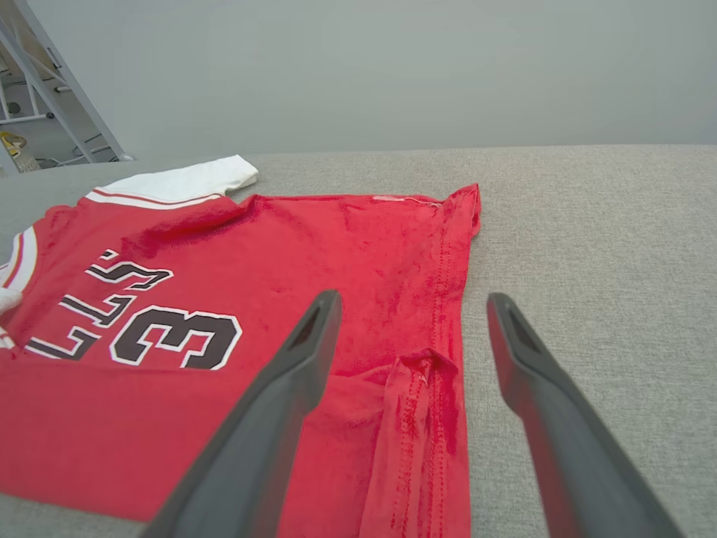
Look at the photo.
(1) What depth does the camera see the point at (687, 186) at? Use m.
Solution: The depth is 0.273 metres.
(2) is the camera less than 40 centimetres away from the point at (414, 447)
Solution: Yes
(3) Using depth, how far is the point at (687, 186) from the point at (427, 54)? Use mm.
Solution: Approximately 375 millimetres.
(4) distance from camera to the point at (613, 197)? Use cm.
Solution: Maybe 27.6 centimetres.
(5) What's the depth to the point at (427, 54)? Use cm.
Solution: Somewhere near 50.7 centimetres.
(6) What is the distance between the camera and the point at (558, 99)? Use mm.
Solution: 496 millimetres, roughly.
